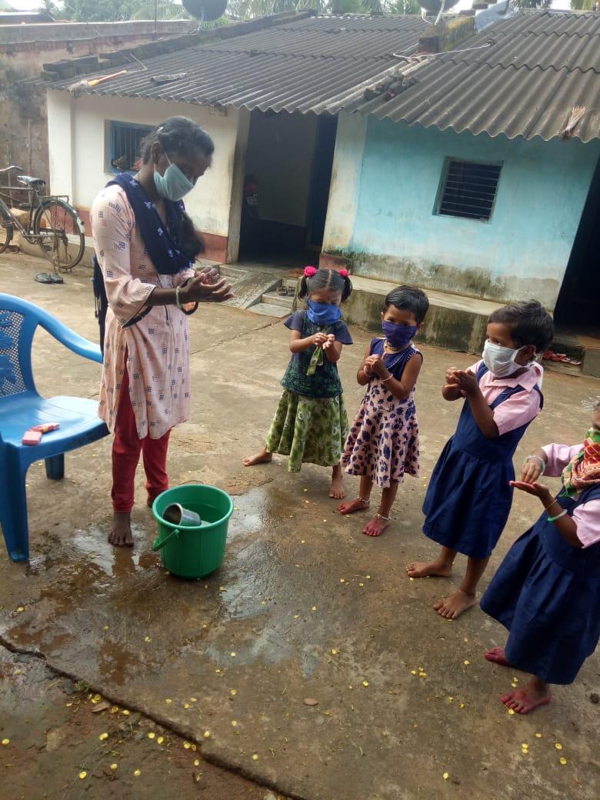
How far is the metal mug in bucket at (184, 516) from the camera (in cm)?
258.4
